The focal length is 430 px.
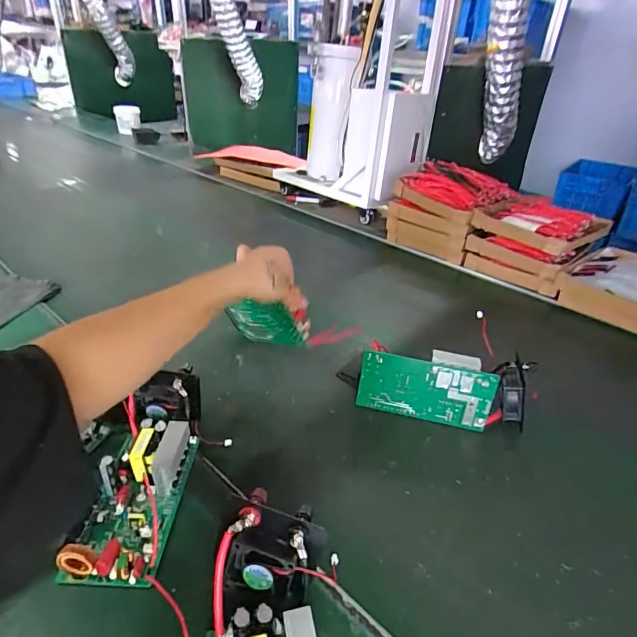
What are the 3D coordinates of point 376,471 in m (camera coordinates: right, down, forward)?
(0.075, 0.197, 0.559)

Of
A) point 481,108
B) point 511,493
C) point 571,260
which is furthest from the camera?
point 481,108

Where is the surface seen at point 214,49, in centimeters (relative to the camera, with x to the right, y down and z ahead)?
(-48.1, -125.0, 201.7)

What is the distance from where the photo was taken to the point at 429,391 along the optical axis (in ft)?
2.065

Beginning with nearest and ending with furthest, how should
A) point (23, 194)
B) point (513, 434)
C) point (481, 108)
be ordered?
point (513, 434) → point (481, 108) → point (23, 194)

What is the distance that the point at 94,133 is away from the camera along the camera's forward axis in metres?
2.461

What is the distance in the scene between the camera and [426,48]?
4.106 feet

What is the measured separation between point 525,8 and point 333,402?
113.9cm

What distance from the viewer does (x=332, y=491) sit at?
1.750 feet

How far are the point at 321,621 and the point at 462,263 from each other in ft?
2.884

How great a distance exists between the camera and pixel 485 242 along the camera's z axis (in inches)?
40.70

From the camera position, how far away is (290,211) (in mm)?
1492

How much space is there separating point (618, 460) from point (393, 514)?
0.311 meters

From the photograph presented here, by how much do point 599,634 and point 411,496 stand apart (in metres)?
0.212

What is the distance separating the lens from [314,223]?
1.442 meters

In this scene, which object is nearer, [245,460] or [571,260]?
[245,460]

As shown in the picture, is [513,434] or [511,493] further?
[513,434]

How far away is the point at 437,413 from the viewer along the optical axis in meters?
0.642

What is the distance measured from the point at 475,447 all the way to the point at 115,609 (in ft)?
1.520

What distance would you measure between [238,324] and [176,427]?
25.4cm

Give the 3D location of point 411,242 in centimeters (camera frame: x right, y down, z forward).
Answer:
(24.8, -20.5, 116.5)

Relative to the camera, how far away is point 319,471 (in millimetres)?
555

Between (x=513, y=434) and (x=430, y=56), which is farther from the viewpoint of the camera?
(x=430, y=56)
